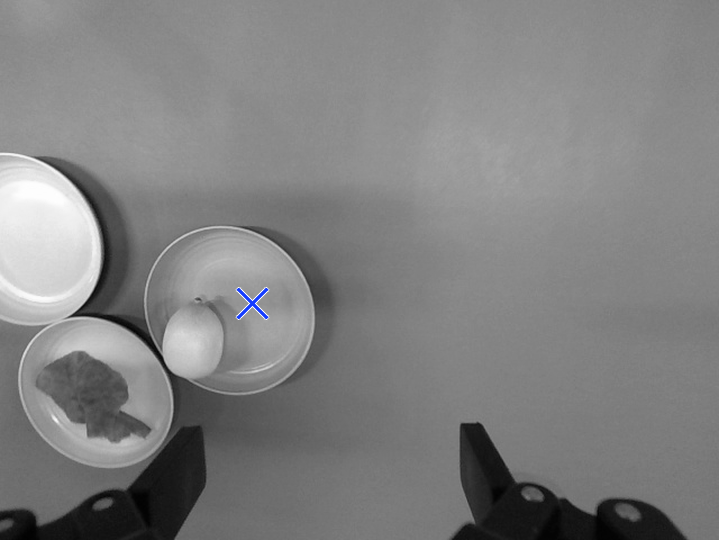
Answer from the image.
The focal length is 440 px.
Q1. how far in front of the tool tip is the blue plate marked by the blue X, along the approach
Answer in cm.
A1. 34.7 centimeters

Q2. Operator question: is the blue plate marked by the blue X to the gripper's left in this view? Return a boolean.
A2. true

